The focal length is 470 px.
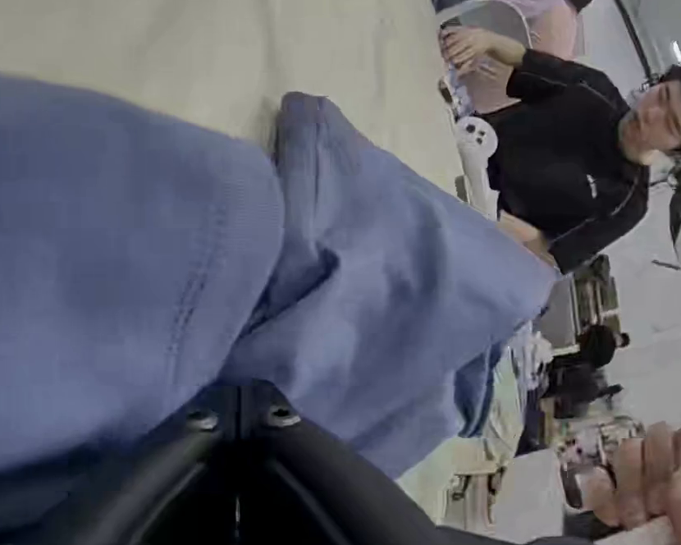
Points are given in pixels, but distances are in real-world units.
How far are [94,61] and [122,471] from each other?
3.56 inches

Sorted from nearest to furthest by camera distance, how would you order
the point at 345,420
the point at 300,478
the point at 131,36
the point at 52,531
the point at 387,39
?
the point at 52,531 < the point at 300,478 < the point at 131,36 < the point at 345,420 < the point at 387,39

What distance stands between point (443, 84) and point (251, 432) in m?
0.578

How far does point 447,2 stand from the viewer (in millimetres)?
1288

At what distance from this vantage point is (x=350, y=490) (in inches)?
3.02

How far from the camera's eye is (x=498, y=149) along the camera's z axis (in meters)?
1.144

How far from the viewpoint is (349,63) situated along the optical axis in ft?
0.864

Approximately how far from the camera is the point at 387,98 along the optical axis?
32.7 cm

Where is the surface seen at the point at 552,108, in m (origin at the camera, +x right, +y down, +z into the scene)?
(0.558, -0.381, 1.086)

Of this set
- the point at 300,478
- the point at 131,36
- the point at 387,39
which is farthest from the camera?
the point at 387,39

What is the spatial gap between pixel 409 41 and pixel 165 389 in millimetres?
469

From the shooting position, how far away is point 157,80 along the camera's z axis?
0.366ft

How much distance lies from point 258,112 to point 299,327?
80 mm

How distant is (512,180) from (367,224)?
107.1cm

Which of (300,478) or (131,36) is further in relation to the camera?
(131,36)

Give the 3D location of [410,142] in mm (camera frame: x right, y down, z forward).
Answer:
(59, -102, 369)

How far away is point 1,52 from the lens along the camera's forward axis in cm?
6.7

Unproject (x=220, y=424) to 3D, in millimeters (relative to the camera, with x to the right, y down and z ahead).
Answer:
(-24, 33, 94)

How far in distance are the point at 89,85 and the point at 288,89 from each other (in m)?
0.105

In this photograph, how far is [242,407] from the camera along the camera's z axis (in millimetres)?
101

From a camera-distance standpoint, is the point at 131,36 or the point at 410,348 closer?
the point at 131,36

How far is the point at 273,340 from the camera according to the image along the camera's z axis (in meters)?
0.130
